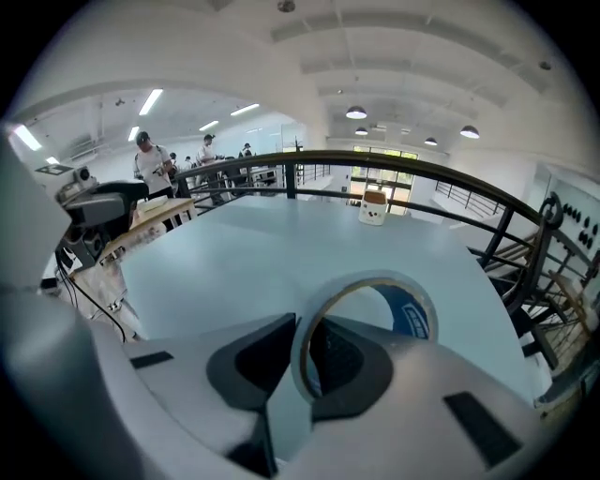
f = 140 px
How far is the spot at (384,224) away from the box at (376,208) (m)?

About 0.087 m, straight-line.

How far apart, point to point, are the spot at (313,192) and the spot at (410,165) (m)?

About 0.567 m, straight-line.

What's the camera's distance to the box at (376,208) (m)?

I'd say 0.481 m.

